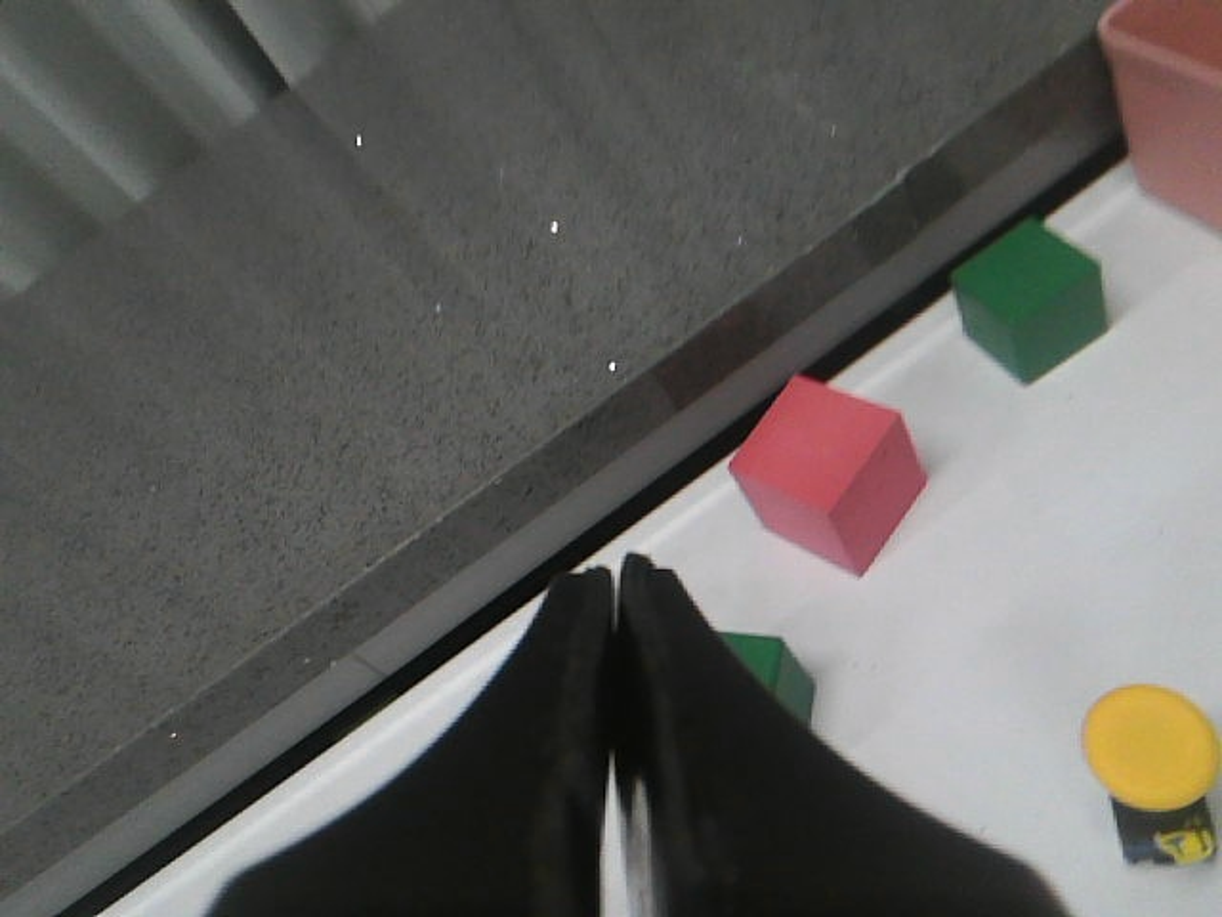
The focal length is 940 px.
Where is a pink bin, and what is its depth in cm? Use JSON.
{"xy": [1159, 42], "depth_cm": 45.0}
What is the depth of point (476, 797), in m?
0.066
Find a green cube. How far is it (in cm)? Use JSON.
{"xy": [1028, 295], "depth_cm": 44.3}
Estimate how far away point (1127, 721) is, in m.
0.300
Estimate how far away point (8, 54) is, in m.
0.840
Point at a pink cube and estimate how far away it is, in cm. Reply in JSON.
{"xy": [829, 472], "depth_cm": 42.2}
